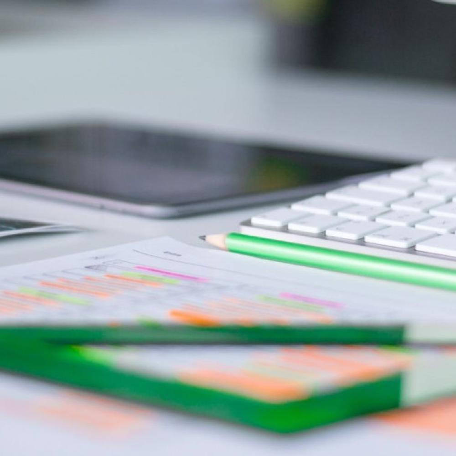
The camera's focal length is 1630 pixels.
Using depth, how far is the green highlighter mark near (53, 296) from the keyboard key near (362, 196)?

19.3 cm

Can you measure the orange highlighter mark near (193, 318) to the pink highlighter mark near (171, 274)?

6.3 cm

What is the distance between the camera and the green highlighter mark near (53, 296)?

55.1 cm

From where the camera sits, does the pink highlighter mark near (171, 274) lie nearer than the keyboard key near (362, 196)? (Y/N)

Y

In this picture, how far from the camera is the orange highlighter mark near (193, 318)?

52.6 cm

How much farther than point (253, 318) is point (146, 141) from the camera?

37.9 cm

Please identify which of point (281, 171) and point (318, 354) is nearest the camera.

point (318, 354)

